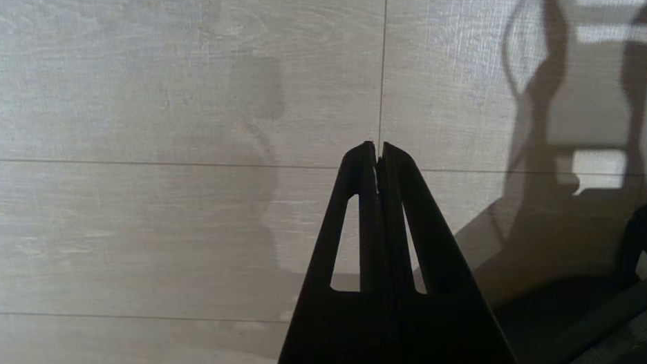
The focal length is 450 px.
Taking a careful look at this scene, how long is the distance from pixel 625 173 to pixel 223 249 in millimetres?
446

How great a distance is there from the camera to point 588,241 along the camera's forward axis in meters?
0.490

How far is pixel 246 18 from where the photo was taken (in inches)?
16.92

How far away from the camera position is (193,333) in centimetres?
55.6

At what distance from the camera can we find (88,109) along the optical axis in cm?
46.8

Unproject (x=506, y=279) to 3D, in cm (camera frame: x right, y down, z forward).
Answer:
(21.2, 11.2, 51.1)

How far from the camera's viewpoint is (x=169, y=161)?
48.3 cm

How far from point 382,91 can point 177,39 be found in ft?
0.682

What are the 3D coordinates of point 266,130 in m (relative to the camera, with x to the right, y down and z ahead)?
(-0.058, -0.054, 0.466)

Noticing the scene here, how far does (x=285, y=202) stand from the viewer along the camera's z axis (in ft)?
1.613

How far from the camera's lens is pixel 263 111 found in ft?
1.506

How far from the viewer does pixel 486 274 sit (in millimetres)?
511

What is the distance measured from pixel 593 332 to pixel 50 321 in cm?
58.9

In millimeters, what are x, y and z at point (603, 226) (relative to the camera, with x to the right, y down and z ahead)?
(310, 49, 484)

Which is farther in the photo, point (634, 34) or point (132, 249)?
point (132, 249)

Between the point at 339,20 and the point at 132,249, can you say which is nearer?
the point at 339,20

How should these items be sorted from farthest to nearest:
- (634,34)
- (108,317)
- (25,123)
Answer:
(108,317), (25,123), (634,34)

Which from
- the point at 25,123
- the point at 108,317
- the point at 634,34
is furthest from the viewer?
the point at 108,317

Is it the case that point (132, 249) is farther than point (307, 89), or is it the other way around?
point (132, 249)

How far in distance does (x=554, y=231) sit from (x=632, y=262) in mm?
83

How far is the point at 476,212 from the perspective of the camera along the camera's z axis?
0.485 metres

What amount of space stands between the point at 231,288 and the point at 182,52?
26.9cm

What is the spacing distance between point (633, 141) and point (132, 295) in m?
0.584
